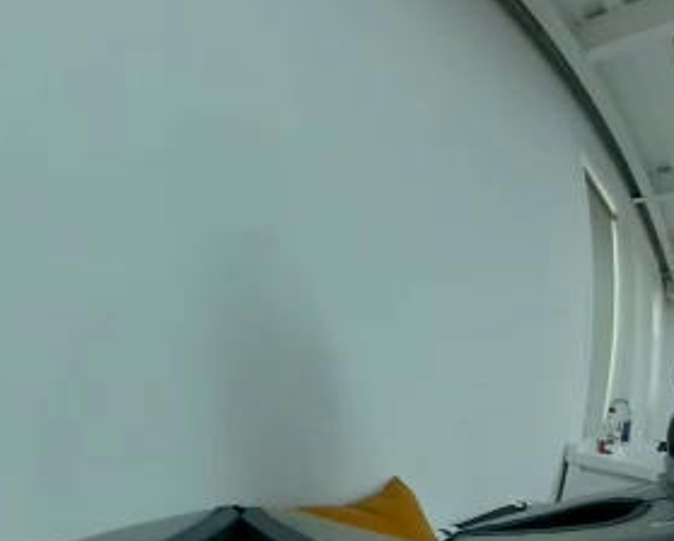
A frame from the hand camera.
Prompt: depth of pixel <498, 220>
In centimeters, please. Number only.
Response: 107.8

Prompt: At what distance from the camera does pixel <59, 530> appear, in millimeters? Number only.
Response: 298

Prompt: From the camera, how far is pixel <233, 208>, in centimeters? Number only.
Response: 54.2

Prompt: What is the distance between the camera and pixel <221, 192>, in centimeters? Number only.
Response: 53.3

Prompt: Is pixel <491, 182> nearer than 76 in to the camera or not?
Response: Yes

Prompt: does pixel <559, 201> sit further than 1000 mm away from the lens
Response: Yes

